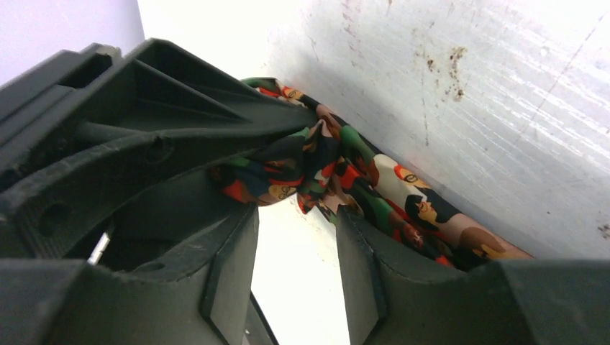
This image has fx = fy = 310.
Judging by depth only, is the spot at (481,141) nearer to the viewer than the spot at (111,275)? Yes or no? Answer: no
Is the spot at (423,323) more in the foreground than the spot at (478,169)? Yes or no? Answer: yes
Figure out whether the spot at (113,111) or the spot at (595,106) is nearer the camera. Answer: the spot at (595,106)
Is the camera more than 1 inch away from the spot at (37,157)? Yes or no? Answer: yes
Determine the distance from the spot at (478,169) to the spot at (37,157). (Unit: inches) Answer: 4.7 inches
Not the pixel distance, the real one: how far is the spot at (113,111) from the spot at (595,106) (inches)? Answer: 5.3 inches
